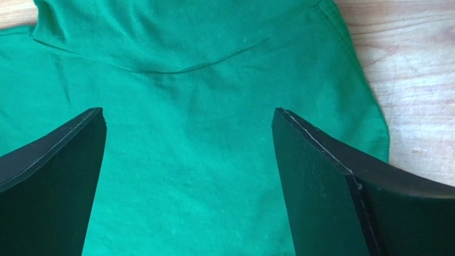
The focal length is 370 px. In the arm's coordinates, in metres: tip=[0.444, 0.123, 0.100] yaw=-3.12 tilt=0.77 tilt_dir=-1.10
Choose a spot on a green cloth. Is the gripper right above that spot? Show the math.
Green cloth: at (187, 36)
Where the gripper would land: (240, 79)
Error right in the image ≈ -0.034 m
Error up in the image ≈ 0.024 m
Image right, in the arm's axes = (cos(yaw), sin(yaw)) = (cos(-3.12), sin(-3.12)) = (-1.000, -0.022)
Image up, in the arm's axes = (-sin(yaw), cos(yaw)) = (0.022, -1.000)
Move = error right × image right + error up × image up = -0.034 × (-1.000, -0.022) + 0.024 × (0.022, -1.000) = (0.035, -0.023) m
New position = tip + move = (0.444, 0.123) + (0.035, -0.023) = (0.479, 0.100) m
Distance to move = √(0.035² + (-0.023)²) = 0.042 m
Lined up (within 0.02 m)? 0.042 ≥ 0.02, so no
